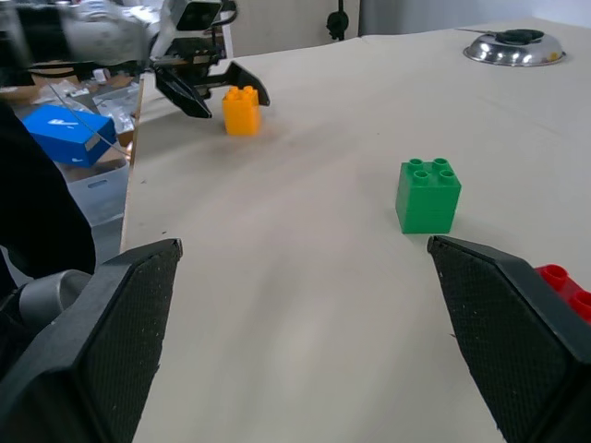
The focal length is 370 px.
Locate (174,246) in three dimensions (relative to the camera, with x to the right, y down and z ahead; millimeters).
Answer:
(-32, 8, 102)

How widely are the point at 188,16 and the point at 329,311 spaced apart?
307 millimetres

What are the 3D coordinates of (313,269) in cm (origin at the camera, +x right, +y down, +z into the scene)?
(1.5, 3.0, 22.2)

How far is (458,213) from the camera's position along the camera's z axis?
256 millimetres

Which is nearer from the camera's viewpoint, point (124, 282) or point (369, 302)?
point (124, 282)

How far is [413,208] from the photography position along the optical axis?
23.3 centimetres

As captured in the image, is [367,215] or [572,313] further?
[367,215]

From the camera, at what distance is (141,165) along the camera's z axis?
344mm

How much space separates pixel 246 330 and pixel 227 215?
0.105 meters

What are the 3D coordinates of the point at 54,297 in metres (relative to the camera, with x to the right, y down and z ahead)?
(-0.207, 0.069, 0.317)

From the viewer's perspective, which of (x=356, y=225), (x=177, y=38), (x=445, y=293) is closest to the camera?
(x=445, y=293)

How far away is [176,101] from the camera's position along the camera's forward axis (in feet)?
1.260

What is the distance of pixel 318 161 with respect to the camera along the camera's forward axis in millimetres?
329

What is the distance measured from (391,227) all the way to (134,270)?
0.203 meters

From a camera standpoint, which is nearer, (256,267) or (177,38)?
(256,267)

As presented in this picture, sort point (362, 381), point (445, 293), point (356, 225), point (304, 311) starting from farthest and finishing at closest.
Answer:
point (356, 225) → point (304, 311) → point (362, 381) → point (445, 293)

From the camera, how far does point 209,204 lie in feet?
0.942

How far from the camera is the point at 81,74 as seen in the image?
360 millimetres

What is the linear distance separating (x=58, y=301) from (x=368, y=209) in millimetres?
276

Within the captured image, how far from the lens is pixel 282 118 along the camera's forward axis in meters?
0.409

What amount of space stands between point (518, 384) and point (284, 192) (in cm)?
23.6

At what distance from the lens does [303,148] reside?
350 mm
